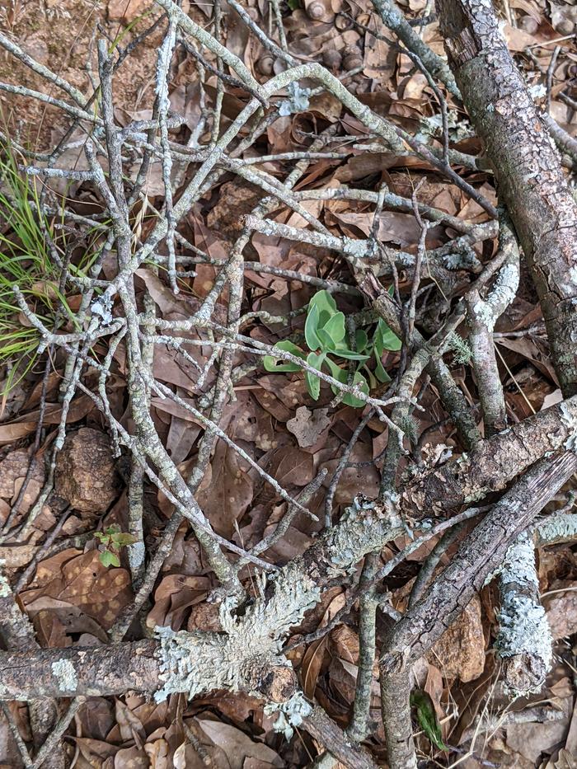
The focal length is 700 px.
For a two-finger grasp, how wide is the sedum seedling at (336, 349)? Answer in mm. Approximately 91 millimeters.
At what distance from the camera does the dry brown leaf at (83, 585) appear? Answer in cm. Its depth is about 53 centimeters.
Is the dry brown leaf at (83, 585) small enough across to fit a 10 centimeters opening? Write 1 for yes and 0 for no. 1
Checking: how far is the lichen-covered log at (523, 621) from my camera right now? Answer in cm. The lichen-covered log at (523, 621) sits about 42 centimeters away.
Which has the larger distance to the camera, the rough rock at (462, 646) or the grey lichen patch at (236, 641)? The rough rock, it's more distant.
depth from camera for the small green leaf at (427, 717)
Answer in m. I'd say 0.54 meters.
